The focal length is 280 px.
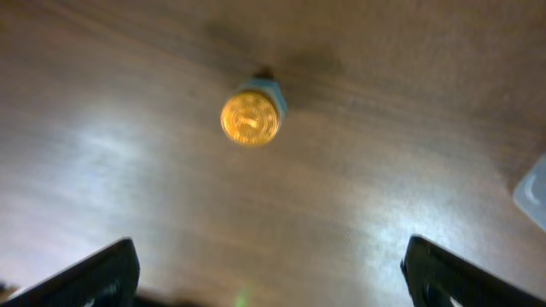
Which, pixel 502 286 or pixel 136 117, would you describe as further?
pixel 136 117

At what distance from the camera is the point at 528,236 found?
25.9 centimetres

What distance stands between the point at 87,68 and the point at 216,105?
0.12 m

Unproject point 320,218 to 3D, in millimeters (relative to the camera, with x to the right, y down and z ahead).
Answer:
(47, 65, 277)

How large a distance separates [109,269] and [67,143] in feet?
0.83

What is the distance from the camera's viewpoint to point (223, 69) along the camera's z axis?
0.23 m

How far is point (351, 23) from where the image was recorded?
8.02 inches

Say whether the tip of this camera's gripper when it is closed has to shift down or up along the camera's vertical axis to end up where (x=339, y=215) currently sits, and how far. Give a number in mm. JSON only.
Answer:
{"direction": "down", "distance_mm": 27}

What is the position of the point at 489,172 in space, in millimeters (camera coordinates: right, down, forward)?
(187, 16, 238)

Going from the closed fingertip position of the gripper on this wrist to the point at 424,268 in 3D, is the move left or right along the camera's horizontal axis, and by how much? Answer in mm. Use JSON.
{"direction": "right", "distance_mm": 47}

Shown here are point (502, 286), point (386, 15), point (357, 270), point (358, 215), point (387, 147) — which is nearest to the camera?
point (502, 286)

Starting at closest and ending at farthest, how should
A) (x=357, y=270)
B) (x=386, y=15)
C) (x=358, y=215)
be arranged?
(x=386, y=15) → (x=358, y=215) → (x=357, y=270)

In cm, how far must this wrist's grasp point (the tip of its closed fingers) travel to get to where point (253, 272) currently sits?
24.6

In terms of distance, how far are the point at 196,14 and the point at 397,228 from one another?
0.26 metres

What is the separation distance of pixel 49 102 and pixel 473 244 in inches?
16.90

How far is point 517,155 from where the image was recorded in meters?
0.23

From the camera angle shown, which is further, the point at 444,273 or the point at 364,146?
the point at 364,146

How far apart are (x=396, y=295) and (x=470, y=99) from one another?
0.22 meters

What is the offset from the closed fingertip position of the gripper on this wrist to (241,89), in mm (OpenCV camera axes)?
(-20, -76, 90)

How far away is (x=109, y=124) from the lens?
10.16 inches

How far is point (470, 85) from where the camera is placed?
21.2 cm

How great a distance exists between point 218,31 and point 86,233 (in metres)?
0.28

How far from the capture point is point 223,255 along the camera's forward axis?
312mm

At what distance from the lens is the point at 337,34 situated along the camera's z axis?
20.8 cm

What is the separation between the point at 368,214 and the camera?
10.59 inches

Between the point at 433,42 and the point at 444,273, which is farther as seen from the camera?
the point at 433,42

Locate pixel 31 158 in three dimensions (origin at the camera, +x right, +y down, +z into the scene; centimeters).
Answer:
(-25.1, 0.4, 28.4)
